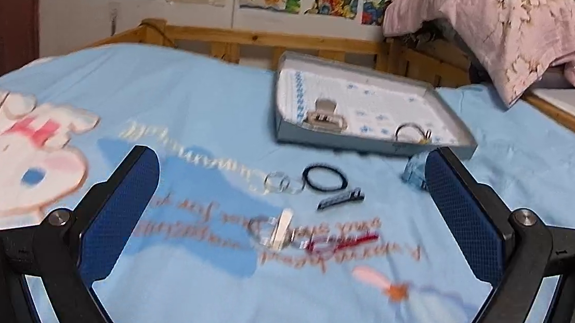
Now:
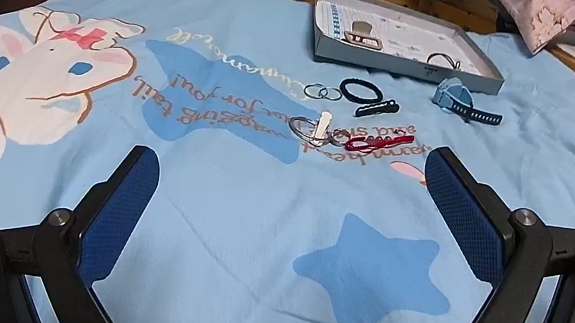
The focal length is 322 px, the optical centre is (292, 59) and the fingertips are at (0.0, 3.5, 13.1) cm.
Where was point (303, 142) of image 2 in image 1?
[262, 251]
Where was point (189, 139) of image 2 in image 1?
[144, 258]
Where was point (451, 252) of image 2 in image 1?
out of view
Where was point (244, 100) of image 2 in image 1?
[200, 204]
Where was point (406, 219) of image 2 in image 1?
out of view
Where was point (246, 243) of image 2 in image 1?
out of view
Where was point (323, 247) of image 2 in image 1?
out of view
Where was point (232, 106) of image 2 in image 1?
[187, 214]
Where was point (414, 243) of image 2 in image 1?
out of view
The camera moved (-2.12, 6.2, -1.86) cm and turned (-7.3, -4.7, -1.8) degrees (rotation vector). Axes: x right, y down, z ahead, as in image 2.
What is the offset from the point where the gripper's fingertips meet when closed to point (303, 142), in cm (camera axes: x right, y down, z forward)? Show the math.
In image 1: (262, 251)
Lens distortion: too large to triangulate
Estimated depth ≈ 29.3 cm
Right of the camera ≈ 1.0 cm
Down from the camera ≈ 7.8 cm
Offset = (right, down, depth) − fingertips = (1.0, 7.8, 29.3) − (0.0, 3.5, 13.1) = (1.0, 4.3, 16.2) cm
Between the fingers? no
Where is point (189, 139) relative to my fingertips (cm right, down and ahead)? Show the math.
In image 1: (144, 258)
Lens distortion: too large to triangulate
Estimated depth ≈ 24.3 cm
Right of the camera ≈ -8.3 cm
Down from the camera ≈ 6.5 cm
Offset = (right, down, depth) − fingertips = (-8.3, 6.5, 24.3) − (0.0, 3.5, 13.1) = (-8.3, 3.0, 11.2) cm
Between the fingers? no
